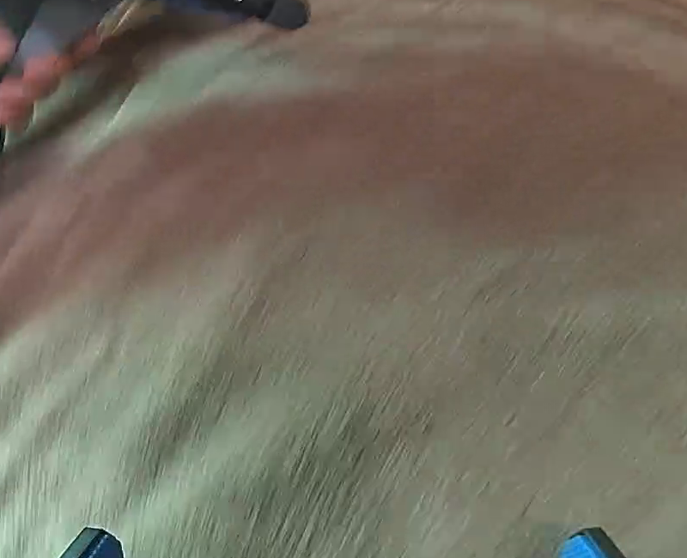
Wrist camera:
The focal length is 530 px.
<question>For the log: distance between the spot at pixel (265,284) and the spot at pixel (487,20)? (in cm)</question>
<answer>I get 20.6 cm.</answer>
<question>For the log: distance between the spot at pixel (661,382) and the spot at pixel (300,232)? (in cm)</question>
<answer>I get 13.3 cm.</answer>
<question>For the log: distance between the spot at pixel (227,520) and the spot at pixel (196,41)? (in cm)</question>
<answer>I get 31.3 cm.</answer>
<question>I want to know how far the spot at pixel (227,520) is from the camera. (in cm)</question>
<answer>About 13.5 cm from the camera.</answer>
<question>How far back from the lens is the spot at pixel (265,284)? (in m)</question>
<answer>Maybe 0.184 m.</answer>
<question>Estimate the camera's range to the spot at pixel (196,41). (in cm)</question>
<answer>That's 33.3 cm.</answer>
